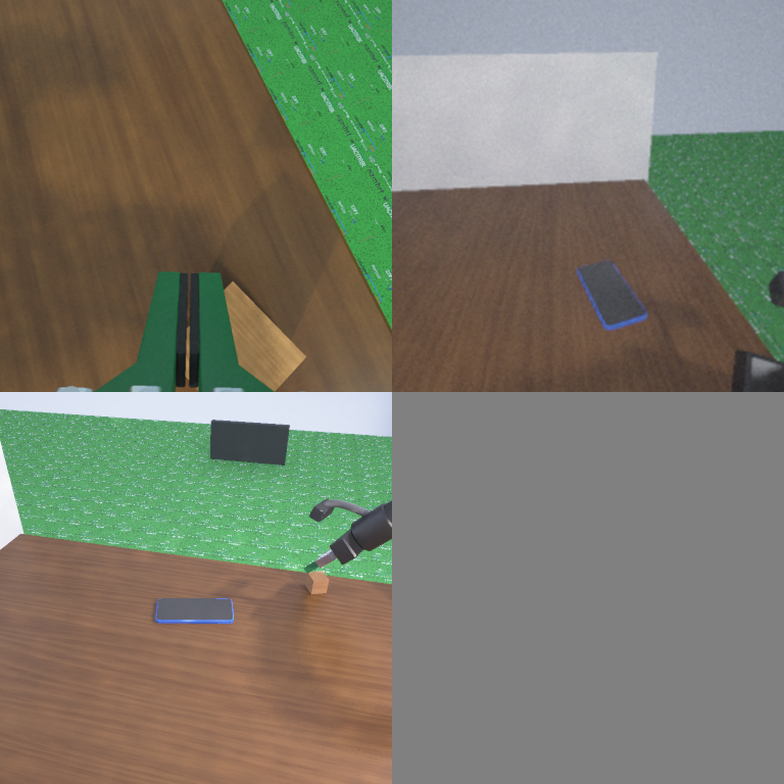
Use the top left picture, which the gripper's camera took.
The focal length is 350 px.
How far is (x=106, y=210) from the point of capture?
17.0cm

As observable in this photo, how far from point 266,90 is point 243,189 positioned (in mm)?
54

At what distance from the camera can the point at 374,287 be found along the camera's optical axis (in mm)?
897

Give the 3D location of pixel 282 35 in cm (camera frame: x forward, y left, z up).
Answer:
(111.5, -27.8, 51.7)

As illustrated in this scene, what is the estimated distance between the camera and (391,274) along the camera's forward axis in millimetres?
901

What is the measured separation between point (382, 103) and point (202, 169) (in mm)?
1041

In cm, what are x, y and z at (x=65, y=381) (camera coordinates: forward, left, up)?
(15.2, 5.7, -8.0)

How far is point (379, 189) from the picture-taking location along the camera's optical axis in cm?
95.9

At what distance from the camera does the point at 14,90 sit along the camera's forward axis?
19.4cm

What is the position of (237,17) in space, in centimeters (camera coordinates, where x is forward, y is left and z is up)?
(115.0, -13.7, 59.4)

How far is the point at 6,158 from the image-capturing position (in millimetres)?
183

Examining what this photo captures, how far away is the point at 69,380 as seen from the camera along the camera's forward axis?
15.2cm

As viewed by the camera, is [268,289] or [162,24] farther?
[162,24]

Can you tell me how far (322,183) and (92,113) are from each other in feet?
2.925

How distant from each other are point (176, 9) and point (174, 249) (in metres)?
0.136

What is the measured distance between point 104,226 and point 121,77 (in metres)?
0.082

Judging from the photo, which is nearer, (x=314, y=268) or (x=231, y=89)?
(x=314, y=268)

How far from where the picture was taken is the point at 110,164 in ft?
0.578

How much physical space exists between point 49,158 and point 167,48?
88 mm

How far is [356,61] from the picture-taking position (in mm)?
1065
